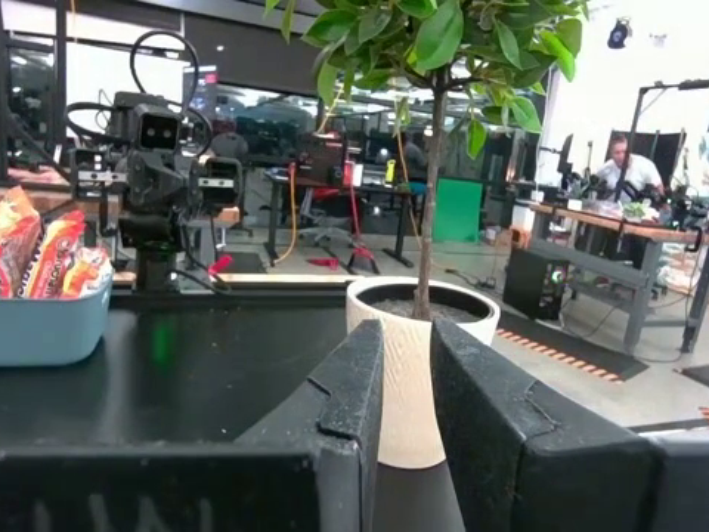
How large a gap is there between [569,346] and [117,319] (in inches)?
118.53

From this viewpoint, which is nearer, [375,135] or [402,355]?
[402,355]

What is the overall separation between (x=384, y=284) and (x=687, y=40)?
4.783 metres

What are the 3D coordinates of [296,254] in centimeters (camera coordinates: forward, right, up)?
(409.2, -48.9, 9.5)

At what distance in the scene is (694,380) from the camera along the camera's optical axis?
2.780 metres

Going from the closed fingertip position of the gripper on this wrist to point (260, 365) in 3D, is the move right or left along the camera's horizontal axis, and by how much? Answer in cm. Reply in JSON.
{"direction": "left", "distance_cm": 11.6}

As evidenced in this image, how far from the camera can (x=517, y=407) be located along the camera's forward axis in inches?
2.60

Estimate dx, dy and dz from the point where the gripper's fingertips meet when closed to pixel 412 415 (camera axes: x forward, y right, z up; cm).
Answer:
(28.0, 3.3, -10.3)

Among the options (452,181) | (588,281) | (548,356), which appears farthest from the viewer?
(452,181)

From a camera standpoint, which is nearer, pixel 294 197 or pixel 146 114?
pixel 146 114

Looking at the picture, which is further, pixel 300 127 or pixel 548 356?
pixel 300 127

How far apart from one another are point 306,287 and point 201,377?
32.0 centimetres

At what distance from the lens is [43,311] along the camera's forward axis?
479mm

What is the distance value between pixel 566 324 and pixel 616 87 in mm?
2271

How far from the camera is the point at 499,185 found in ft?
16.299

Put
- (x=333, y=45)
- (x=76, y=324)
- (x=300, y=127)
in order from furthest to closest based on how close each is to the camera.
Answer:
(x=300, y=127), (x=76, y=324), (x=333, y=45)

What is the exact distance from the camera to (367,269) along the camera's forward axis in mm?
3912

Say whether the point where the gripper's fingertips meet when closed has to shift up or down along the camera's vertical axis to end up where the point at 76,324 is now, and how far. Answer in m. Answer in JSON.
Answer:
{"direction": "down", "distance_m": 0.041}

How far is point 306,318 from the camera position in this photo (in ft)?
2.279

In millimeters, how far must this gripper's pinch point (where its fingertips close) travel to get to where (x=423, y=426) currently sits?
309

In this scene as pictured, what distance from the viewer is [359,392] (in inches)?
2.81

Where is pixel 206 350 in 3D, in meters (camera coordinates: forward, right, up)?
(0.554, -0.168, -0.096)

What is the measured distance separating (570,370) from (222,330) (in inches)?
101.16

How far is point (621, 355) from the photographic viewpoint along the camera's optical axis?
3.033 meters

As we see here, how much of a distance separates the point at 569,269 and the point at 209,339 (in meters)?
3.654

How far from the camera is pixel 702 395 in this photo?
2.593 metres

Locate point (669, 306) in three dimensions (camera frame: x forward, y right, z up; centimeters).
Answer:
(371.1, 249.1, -32.0)
